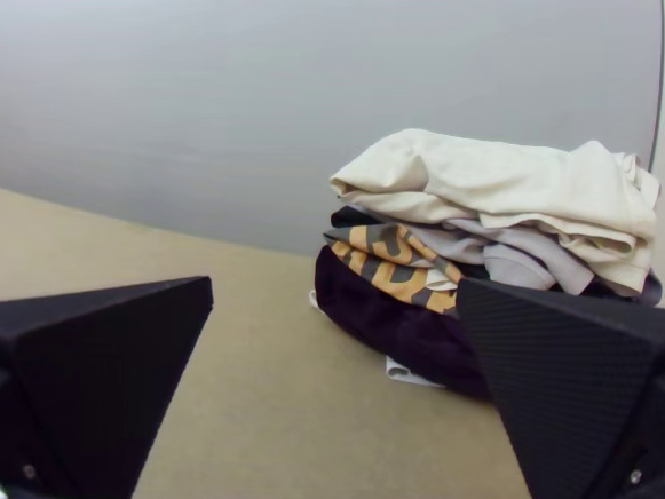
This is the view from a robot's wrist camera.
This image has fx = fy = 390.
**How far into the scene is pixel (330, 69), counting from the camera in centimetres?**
61.0 cm

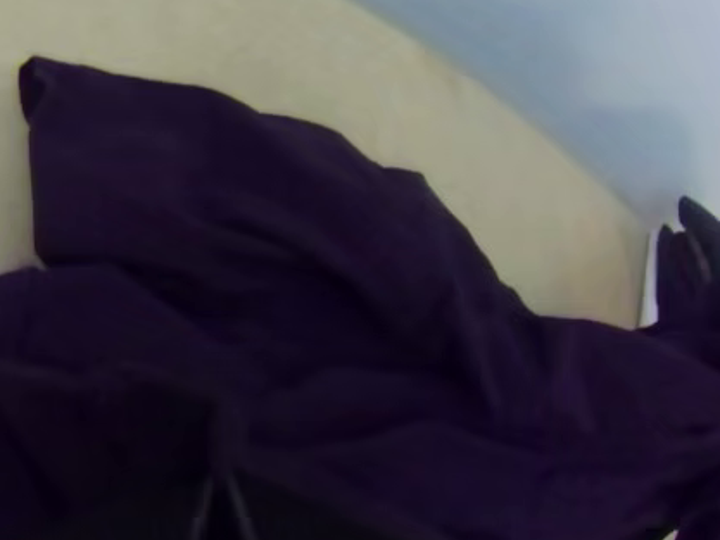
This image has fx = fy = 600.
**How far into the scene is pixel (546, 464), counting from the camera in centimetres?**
25.3 cm

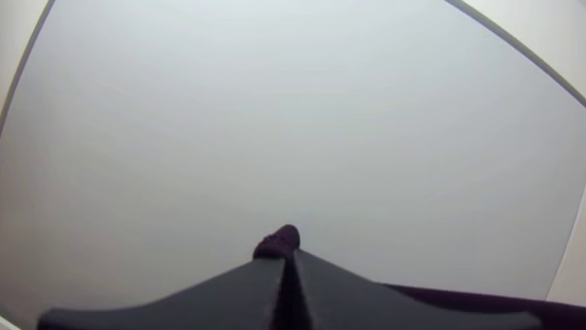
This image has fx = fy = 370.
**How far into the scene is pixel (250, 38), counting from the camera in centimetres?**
89.0 cm

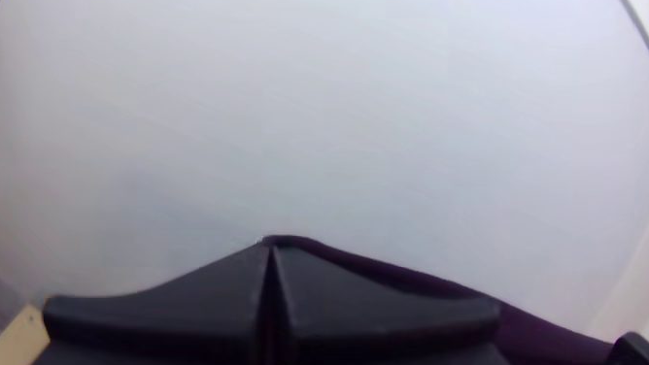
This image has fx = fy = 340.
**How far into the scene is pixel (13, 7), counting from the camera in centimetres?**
36.5 cm

